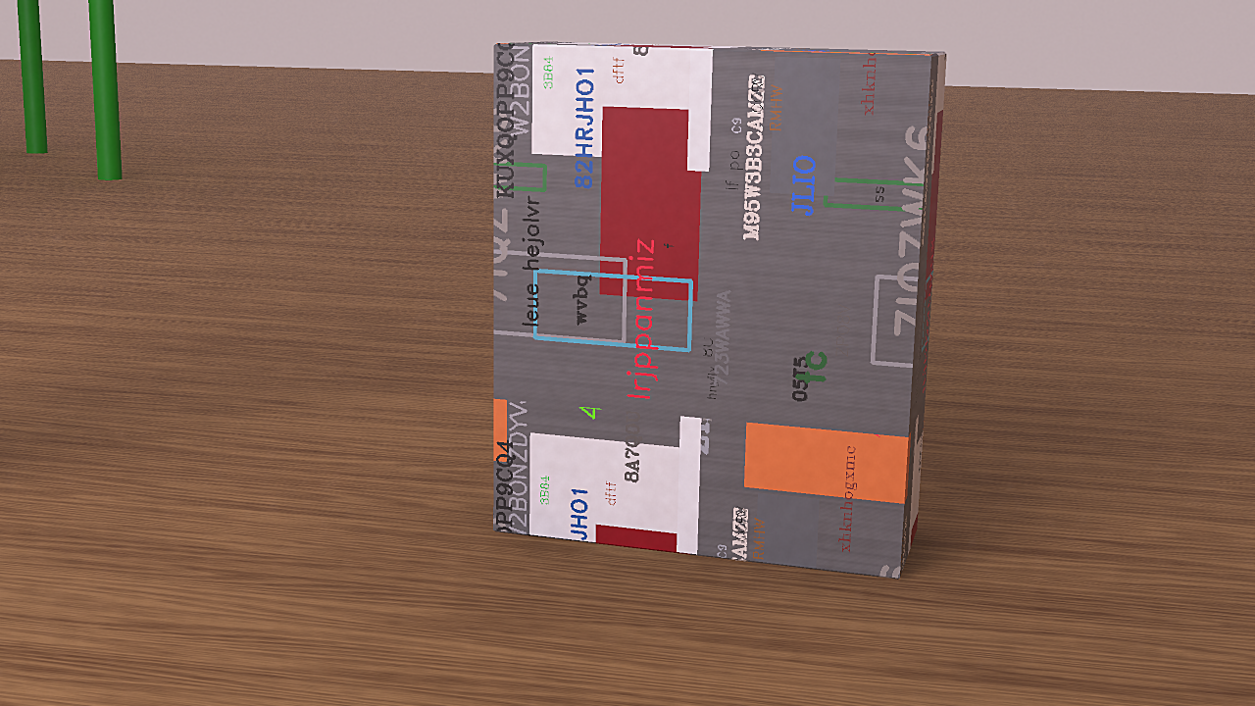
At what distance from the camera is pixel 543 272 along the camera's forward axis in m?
0.597

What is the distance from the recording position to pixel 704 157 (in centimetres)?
57.0

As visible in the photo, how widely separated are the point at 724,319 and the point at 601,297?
0.049 metres

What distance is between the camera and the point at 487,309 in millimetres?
1094

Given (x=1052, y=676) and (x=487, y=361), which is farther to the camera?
(x=487, y=361)

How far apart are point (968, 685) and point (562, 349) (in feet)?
0.670

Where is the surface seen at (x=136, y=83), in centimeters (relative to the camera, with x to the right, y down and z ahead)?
(-131.5, -72.1, 413.3)

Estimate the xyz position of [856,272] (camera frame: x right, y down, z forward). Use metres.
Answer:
(0.083, -0.029, 0.562)

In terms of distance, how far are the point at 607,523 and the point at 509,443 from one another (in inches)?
1.98

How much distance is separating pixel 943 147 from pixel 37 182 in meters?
1.447

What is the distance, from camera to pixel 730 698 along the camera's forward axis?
477mm

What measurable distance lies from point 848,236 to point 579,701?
0.646ft

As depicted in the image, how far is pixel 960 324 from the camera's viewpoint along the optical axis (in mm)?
1075

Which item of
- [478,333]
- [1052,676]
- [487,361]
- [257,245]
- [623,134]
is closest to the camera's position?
[1052,676]

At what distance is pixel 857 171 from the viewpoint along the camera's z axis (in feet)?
1.820

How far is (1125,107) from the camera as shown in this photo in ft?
12.943

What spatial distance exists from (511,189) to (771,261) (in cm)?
10.5

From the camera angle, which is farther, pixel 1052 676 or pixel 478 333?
pixel 478 333

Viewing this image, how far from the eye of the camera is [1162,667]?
1.663 feet

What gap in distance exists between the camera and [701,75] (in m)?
0.564

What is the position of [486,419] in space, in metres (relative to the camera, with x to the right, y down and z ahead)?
(-0.073, 0.034, 0.799)

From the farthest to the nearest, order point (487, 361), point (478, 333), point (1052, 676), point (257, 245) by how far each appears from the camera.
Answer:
1. point (257, 245)
2. point (478, 333)
3. point (487, 361)
4. point (1052, 676)

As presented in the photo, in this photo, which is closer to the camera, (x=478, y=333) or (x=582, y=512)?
(x=582, y=512)
